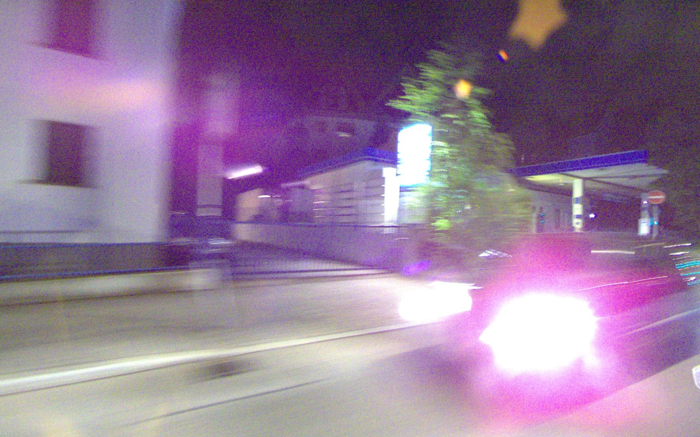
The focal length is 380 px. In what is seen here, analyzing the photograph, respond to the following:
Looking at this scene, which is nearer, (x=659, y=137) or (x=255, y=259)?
(x=255, y=259)

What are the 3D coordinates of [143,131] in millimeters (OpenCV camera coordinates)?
(-5297, -2157, 9632)

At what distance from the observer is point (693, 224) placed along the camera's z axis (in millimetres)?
20303

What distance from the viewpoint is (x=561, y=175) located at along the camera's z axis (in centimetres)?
3085

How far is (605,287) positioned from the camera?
3744 millimetres

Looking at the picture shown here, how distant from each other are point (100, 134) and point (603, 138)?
50.6m

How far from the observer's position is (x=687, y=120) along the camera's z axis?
67.0ft

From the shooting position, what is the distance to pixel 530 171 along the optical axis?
2973cm

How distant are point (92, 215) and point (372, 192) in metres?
8.45

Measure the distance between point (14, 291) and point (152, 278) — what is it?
6.87 ft

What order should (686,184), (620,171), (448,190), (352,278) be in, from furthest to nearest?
(620,171) → (686,184) → (448,190) → (352,278)

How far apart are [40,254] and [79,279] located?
2782 mm

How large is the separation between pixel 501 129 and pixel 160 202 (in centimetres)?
869

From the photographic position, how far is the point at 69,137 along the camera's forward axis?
357 inches

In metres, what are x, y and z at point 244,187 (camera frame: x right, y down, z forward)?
(-7.63, -2.13, 27.07)

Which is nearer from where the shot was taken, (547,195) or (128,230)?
(128,230)

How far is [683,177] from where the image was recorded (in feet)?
65.1

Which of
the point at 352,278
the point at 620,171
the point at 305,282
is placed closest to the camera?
the point at 305,282

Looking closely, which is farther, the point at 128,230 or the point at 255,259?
the point at 255,259

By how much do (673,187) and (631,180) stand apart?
41.8 ft

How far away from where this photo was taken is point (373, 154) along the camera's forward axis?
66.8 feet

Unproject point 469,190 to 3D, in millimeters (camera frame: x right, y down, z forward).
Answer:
(3099, -699, 9821)

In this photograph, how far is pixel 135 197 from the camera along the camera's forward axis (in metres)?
9.55
